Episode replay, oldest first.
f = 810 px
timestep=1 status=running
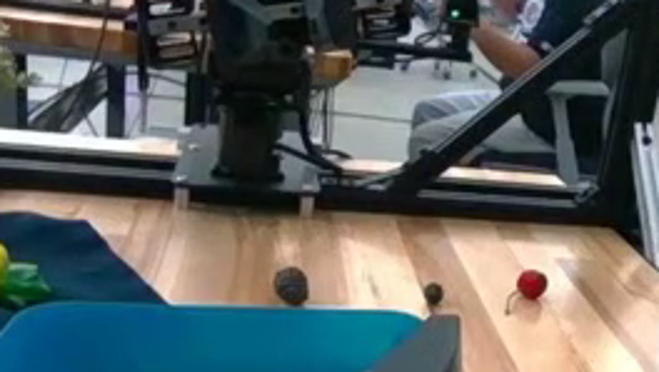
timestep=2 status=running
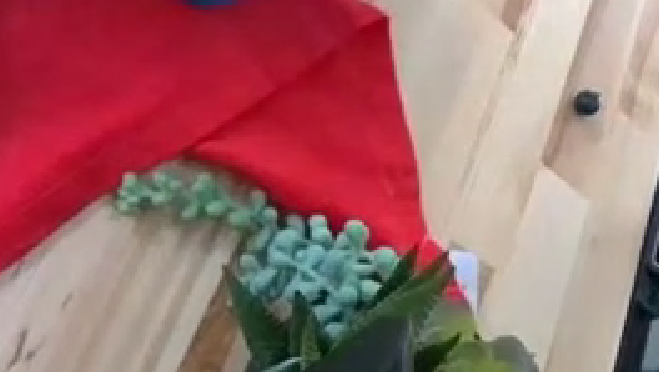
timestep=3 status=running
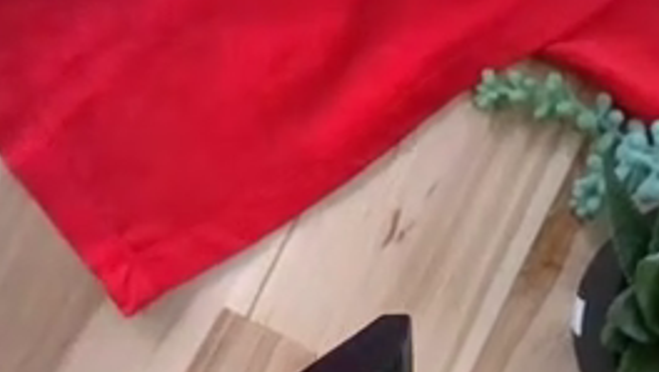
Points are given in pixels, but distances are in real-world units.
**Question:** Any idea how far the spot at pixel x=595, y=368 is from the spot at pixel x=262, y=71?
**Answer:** 153mm

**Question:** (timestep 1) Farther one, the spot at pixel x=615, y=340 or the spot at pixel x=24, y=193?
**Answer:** the spot at pixel x=24, y=193

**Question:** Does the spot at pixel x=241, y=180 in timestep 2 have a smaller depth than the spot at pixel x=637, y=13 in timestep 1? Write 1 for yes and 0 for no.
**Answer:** 1

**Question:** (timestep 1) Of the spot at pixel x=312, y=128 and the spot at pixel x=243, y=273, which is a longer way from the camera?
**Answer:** the spot at pixel x=312, y=128

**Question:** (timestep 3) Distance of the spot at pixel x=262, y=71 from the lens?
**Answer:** 278mm

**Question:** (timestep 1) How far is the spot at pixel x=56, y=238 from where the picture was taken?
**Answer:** 638mm

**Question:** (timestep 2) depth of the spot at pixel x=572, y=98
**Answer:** 459mm

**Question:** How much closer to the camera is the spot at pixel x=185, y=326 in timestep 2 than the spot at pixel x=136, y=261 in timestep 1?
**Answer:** 313mm

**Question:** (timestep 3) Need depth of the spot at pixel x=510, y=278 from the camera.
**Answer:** 296mm

